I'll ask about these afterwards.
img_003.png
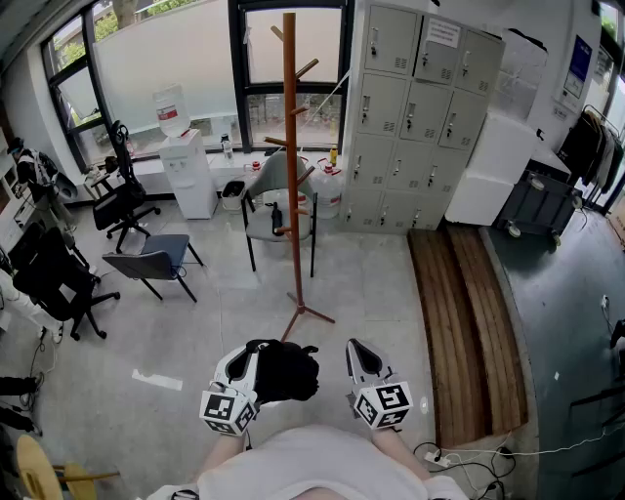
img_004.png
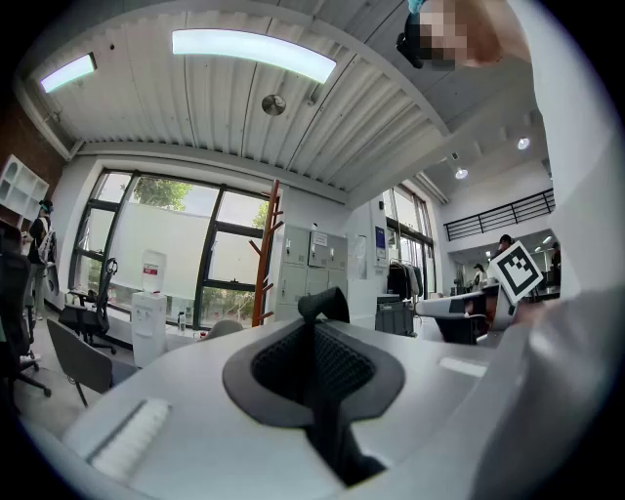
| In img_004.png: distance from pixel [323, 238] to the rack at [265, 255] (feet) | 4.2 |
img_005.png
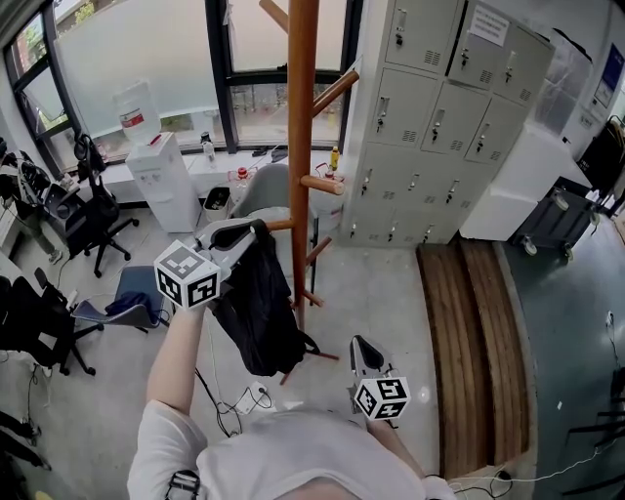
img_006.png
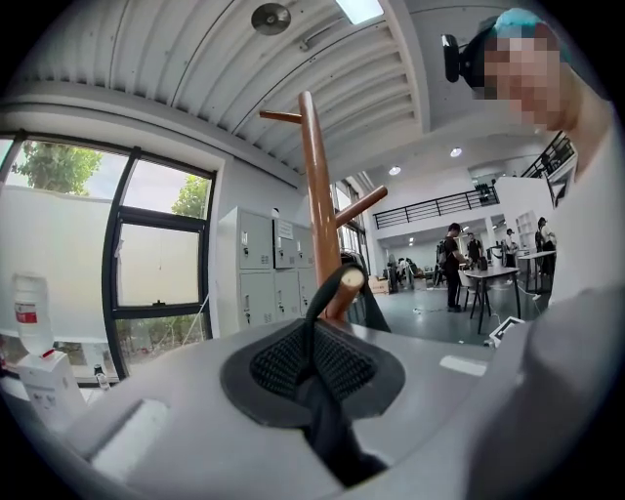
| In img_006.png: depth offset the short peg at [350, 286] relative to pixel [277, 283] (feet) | -3.5 |
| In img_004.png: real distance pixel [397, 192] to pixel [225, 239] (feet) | 18.5 |
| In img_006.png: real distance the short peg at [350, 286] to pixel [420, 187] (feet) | 27.8 |
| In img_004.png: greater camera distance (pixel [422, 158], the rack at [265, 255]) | pixel [422, 158] |
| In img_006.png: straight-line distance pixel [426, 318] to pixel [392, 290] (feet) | 11.7 |
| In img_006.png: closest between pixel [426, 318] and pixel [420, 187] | pixel [426, 318] |
